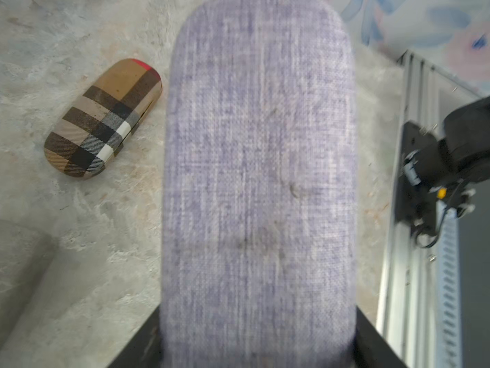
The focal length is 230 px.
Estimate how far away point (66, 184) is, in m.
0.26
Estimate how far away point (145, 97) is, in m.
0.29
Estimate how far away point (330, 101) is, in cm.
6.6
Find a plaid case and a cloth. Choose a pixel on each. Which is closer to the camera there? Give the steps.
Plaid case: pixel (103, 117), depth ≈ 26.3 cm
Cloth: pixel (259, 214), depth ≈ 6.4 cm
Comparison: 6.4 < 26.3
Closer to the camera: cloth
